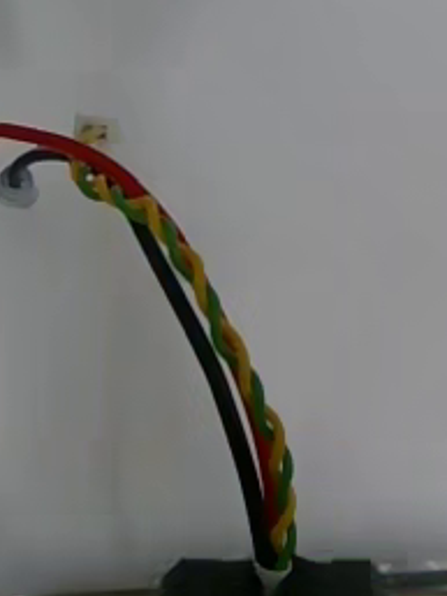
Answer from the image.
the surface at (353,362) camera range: 0.20 m
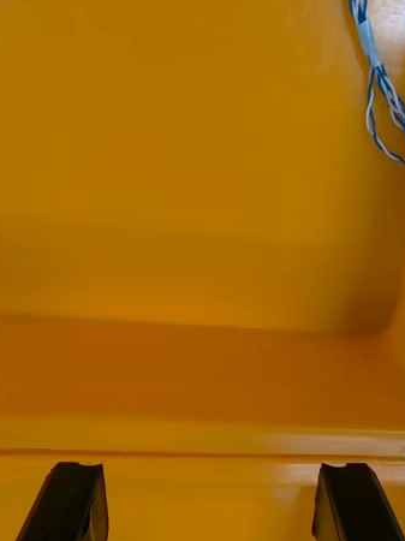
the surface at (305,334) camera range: 0.25 m
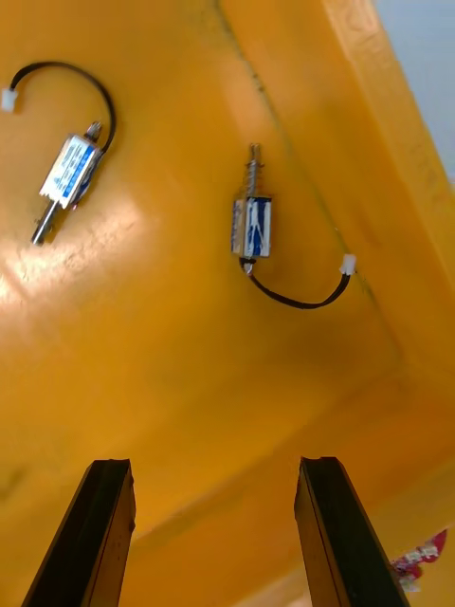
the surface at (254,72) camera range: 0.18 m
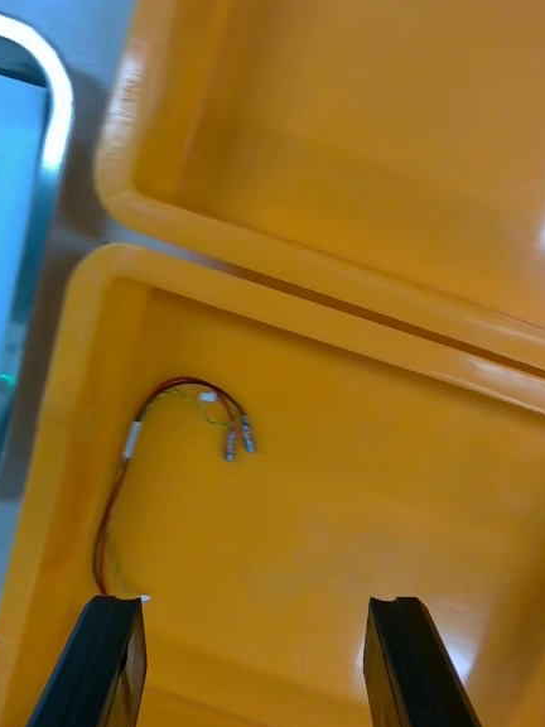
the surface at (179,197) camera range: 0.27 m
